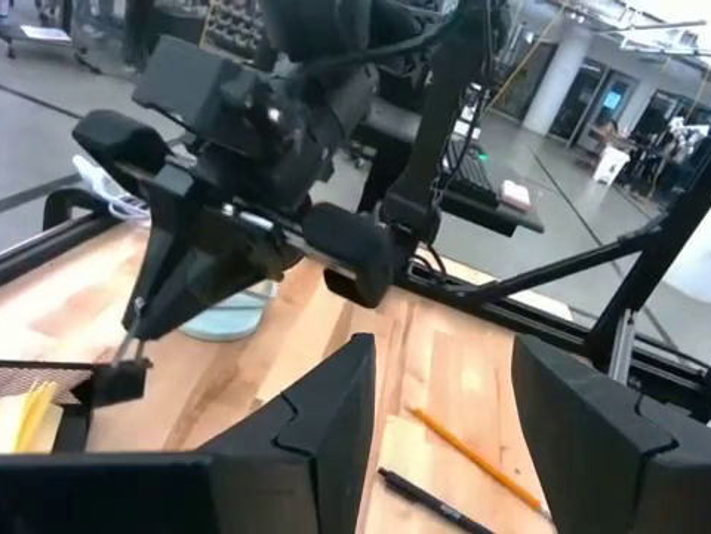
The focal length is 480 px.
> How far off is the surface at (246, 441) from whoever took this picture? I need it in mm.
Roughly 62 millimeters from the viewpoint.
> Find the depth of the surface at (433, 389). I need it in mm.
Looks like 592 millimeters.
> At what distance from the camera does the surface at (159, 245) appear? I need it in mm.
244 millimeters or so.
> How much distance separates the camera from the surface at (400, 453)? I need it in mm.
Close to 492 millimeters.
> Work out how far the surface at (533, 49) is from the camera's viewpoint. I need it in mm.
I'd say 4399 millimeters.
